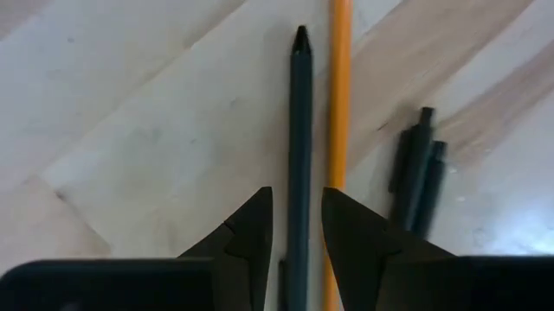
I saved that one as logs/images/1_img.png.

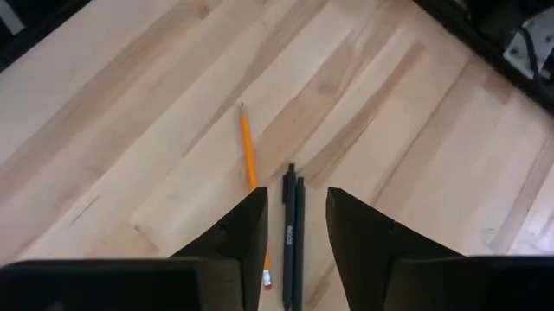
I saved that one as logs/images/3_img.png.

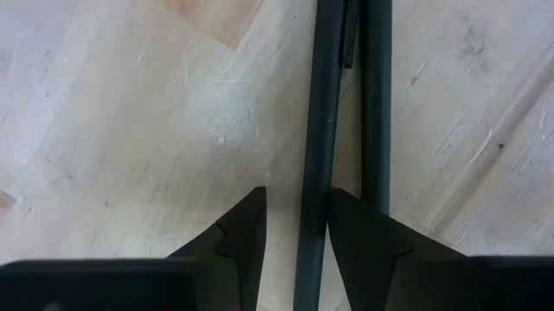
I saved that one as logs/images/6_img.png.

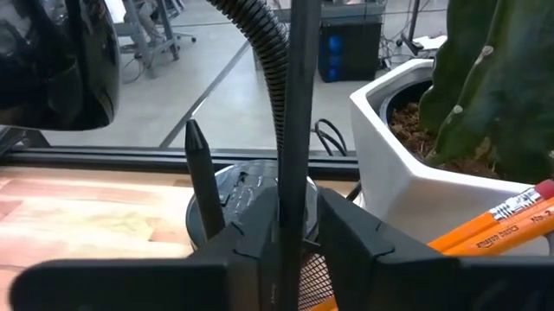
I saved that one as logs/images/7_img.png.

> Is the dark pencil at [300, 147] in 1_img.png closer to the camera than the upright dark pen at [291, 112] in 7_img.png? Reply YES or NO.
NO
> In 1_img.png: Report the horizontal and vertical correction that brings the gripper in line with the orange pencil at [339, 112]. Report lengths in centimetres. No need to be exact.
right by 2, up by 3
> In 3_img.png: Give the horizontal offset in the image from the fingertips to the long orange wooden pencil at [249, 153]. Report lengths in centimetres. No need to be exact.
left by 4
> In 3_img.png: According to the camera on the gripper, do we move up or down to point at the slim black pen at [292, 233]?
down
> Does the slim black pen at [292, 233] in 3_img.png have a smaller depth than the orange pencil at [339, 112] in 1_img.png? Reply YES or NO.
NO
